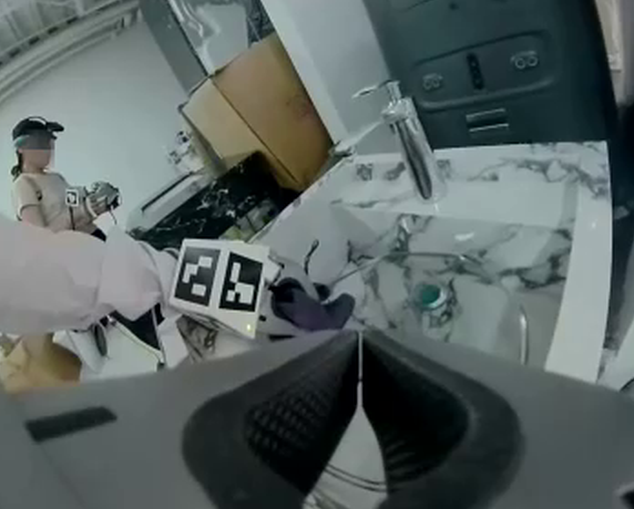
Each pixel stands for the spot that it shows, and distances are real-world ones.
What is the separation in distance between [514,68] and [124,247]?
0.727 meters

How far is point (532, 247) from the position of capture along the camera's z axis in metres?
0.253

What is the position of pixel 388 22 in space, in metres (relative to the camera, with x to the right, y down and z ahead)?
(0.160, -0.553, 0.498)

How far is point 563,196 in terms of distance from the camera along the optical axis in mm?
228

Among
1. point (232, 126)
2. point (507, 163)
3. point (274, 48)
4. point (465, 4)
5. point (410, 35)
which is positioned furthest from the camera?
point (232, 126)

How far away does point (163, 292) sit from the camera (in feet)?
0.934

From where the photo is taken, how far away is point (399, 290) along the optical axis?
0.443 metres

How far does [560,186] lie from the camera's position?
238mm

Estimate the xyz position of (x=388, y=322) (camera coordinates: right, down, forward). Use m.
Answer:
(0.106, 0.105, 0.412)

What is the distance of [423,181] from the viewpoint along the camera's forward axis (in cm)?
34.0

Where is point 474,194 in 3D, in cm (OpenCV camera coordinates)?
(20.6, -7.3, 31.6)

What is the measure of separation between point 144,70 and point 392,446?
3.573 metres

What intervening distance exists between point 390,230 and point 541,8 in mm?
525

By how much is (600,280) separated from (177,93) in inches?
138.62

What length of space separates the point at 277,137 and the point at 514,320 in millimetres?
777

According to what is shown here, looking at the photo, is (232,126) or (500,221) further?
(232,126)

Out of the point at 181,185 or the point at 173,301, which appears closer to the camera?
the point at 173,301

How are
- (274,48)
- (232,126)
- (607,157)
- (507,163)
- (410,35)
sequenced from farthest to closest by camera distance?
(232,126)
(274,48)
(410,35)
(507,163)
(607,157)

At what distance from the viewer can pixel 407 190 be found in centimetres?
40.3

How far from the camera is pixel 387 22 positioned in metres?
0.502

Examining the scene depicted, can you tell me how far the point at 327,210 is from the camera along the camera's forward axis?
501 millimetres

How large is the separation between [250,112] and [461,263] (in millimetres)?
702

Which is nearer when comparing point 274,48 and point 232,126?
point 274,48
